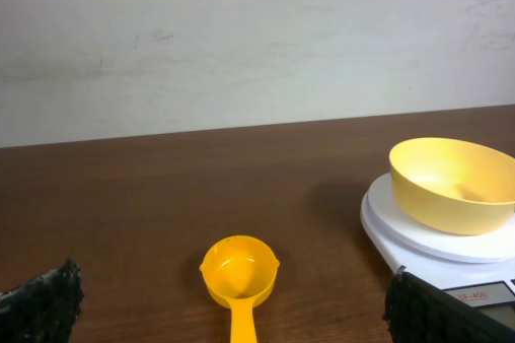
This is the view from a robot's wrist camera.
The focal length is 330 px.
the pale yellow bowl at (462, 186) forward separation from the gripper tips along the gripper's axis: 24.0 cm.
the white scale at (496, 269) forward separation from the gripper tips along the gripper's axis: 14.4 cm.
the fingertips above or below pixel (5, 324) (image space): Above.
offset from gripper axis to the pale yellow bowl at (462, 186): Right 24.3 cm, then down 9.9 cm.
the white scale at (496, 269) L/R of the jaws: Right.
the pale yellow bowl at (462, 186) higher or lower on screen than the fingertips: Higher.
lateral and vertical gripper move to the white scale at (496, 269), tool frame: Right 22.2 cm, then down 12.8 cm.
